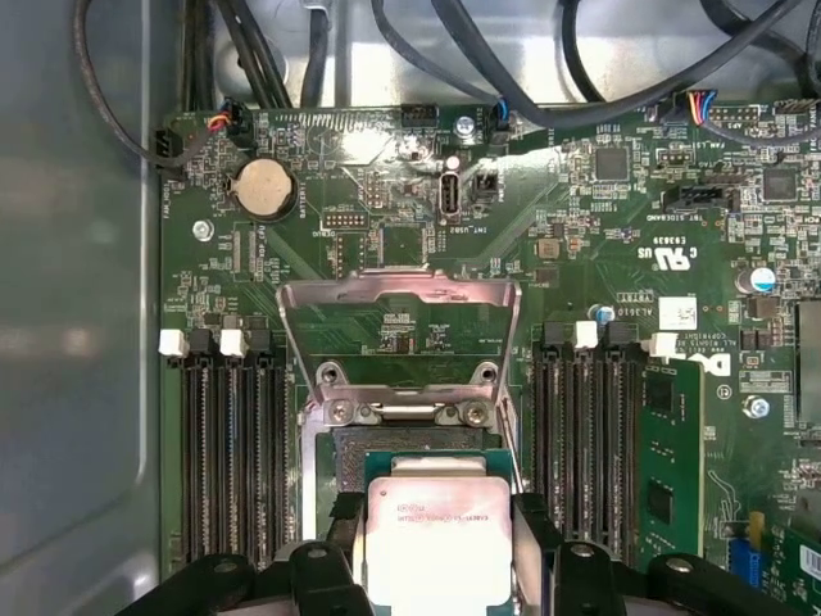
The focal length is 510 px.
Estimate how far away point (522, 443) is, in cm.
17.7
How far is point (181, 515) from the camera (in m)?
0.181
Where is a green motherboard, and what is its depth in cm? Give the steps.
Location: (636, 225)
Endpoints: (188, 341), (805, 335)
Apparent size = √((805 - 188)² + (341 - 335)²) = 617 px
Actual size ≈ 20.9 cm
Distance = focal length × actual size / apparent size = 510 × 20.9 / 617 = 17.3 cm
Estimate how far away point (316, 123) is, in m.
0.183
